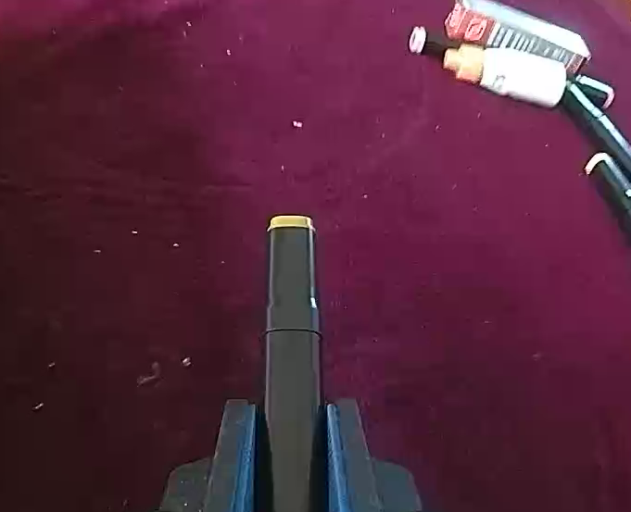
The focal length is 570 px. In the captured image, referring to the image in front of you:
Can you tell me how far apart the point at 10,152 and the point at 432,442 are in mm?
186

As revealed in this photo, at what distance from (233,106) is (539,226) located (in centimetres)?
14.6

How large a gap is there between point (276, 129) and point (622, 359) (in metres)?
0.174

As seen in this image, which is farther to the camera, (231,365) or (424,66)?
(424,66)

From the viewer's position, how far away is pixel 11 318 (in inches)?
6.10

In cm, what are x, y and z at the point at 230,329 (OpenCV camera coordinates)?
(-2.6, 2.2, 17.2)

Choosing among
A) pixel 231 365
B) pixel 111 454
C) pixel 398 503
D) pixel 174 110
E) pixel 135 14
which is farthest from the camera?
pixel 135 14

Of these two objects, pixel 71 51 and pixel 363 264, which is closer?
pixel 363 264

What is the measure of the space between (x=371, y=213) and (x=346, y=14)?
0.173m

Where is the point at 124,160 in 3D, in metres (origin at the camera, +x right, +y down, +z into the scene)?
(-0.073, -0.037, 0.207)

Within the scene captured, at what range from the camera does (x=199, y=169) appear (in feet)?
0.700

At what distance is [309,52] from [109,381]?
20.6cm

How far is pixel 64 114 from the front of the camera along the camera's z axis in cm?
21.7

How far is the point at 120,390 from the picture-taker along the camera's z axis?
0.151m

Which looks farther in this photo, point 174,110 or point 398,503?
point 174,110

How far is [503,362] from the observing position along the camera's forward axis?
0.189 metres

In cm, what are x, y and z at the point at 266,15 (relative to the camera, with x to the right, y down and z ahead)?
(-2.7, -13.9, 30.6)

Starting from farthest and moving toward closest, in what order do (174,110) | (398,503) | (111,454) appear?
(174,110)
(111,454)
(398,503)

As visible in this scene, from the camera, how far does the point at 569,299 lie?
0.217 m

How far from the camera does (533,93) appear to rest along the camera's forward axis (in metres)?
0.296

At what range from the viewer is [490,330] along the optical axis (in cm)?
19.8

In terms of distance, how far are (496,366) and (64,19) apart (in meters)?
0.266

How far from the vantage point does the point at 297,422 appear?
0.364 ft
